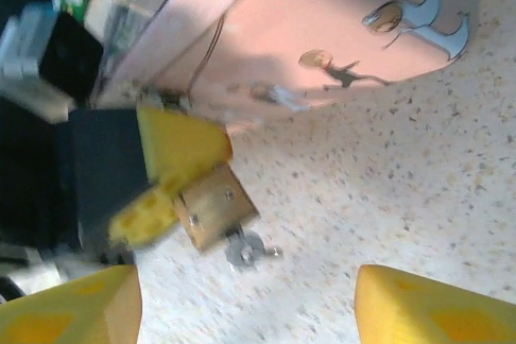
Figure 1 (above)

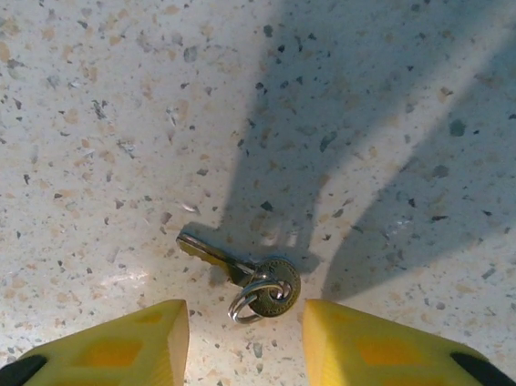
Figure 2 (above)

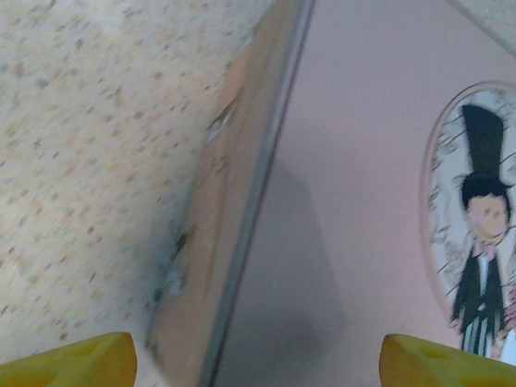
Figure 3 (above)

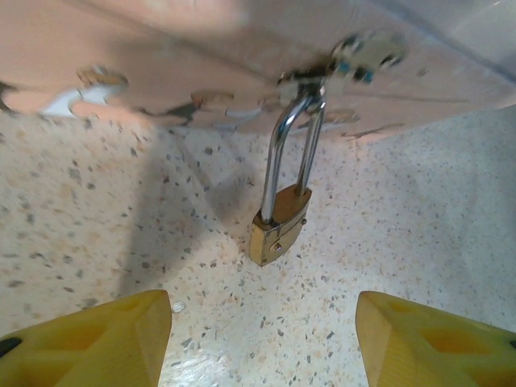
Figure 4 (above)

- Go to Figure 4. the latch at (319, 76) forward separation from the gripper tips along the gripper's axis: 0.020 m.
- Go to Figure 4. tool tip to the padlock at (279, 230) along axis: 0.033 m.
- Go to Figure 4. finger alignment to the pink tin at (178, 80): 0.023 m to the left and 0.061 m up.
